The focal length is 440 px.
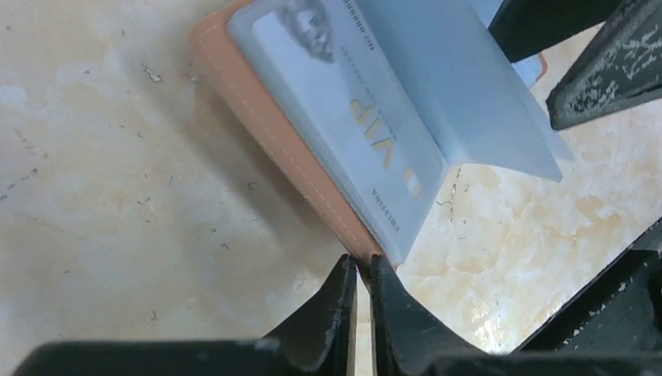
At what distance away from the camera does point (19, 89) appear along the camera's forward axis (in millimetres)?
127

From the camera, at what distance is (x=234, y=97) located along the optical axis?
0.405 feet

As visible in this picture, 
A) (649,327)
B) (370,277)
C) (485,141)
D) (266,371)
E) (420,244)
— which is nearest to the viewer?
(266,371)

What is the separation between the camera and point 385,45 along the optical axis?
0.504ft

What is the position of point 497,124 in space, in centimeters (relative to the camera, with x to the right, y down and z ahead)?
(5.5, -2.1, 14.3)

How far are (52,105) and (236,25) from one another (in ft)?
0.19

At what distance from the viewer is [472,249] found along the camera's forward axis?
0.677 feet

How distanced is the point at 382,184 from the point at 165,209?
0.07 metres

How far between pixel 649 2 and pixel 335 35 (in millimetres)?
84

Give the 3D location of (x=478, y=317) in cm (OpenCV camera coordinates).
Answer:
(7.3, 6.3, 20.8)

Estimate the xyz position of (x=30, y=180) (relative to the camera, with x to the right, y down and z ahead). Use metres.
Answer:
(-0.083, -0.002, 0.127)

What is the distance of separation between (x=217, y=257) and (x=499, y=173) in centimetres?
14.1

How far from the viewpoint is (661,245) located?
0.29 meters

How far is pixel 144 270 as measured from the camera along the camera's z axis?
5.52 inches

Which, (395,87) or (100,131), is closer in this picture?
(100,131)

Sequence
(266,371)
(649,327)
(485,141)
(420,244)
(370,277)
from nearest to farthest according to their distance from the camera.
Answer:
(266,371) < (370,277) < (485,141) < (420,244) < (649,327)

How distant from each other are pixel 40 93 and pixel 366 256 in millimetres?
105

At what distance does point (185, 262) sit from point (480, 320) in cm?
14.2

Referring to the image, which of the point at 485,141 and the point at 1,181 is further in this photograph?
the point at 485,141

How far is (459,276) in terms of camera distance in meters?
0.20

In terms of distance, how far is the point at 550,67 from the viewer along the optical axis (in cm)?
23.4

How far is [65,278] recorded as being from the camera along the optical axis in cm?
13.1
